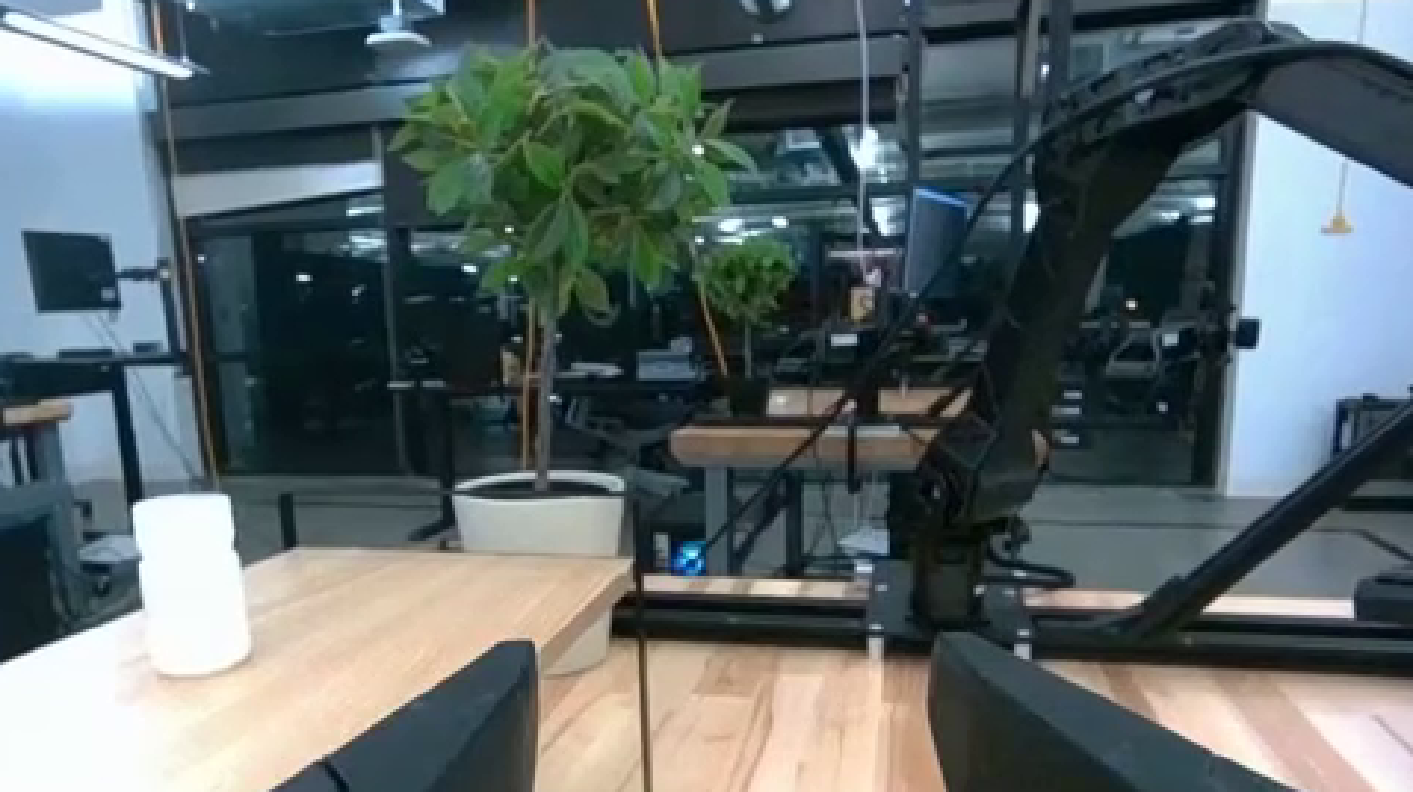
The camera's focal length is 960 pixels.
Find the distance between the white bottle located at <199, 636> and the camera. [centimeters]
33.3 cm
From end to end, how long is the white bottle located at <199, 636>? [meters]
0.064 m
